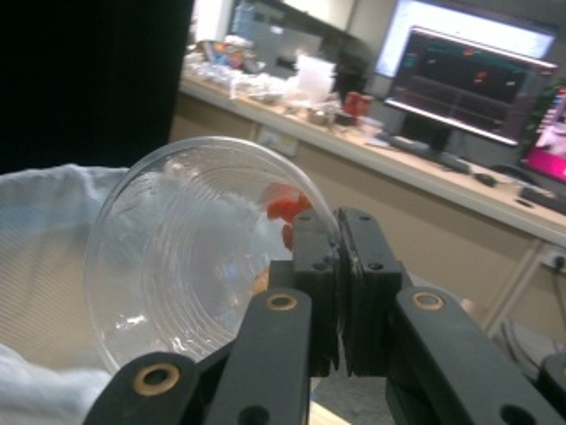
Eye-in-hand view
From the viewpoint of this photo, point column 267, row 115 is 1.62 m away.
From the viewpoint of this photo, point column 409, row 96 is 1.76 m away.
From the viewpoint of this photo, point column 144, row 20 is 1.25 m away.
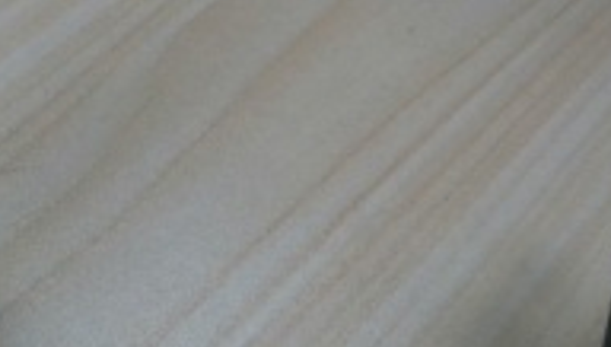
From the viewpoint of this photo, point column 240, row 138 is 0.12 m away.
From the viewpoint of this photo, point column 590, row 224 is 0.12 m away.
From the viewpoint of this photo, point column 424, row 36 is 0.14 m away.
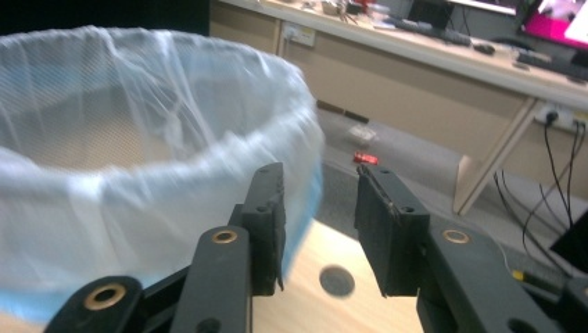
From the viewpoint of this photo, point column 365, row 15 is 1.59 m away.
From the viewpoint of this photo, point column 52, row 157 is 0.28 m away.
From the viewpoint of this photo, point column 505, row 193 is 1.82 m away.
